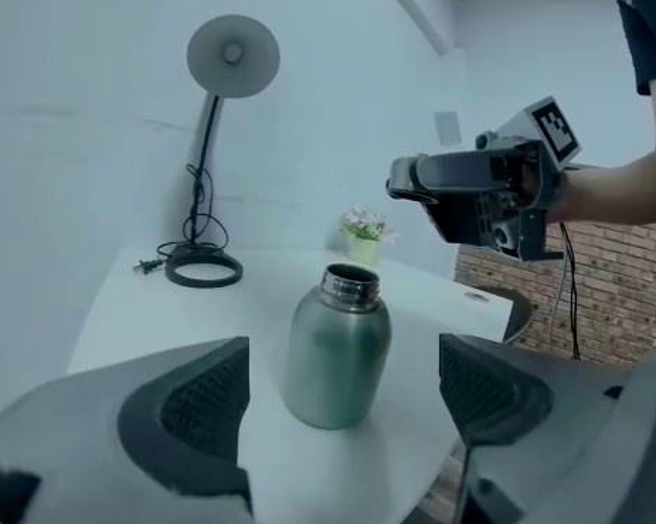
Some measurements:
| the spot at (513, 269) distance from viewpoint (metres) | 1.090 |
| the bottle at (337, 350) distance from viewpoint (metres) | 0.127 |
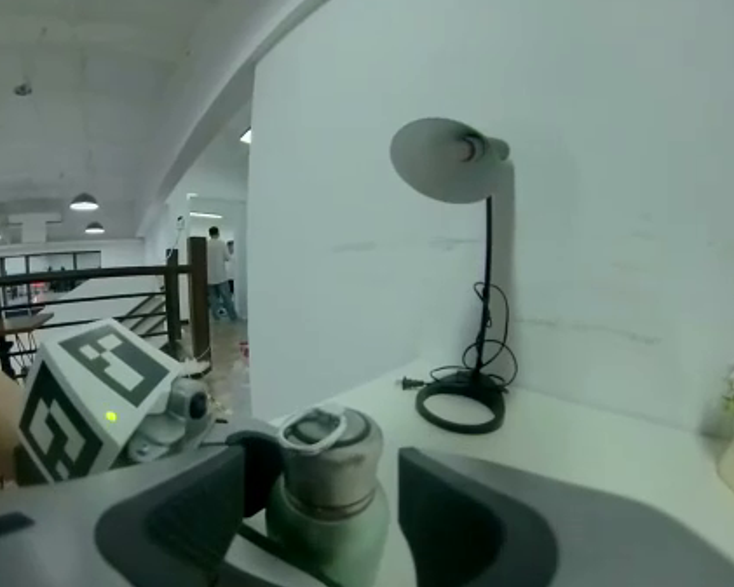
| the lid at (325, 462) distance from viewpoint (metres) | 0.097 |
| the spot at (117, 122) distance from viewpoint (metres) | 2.423 |
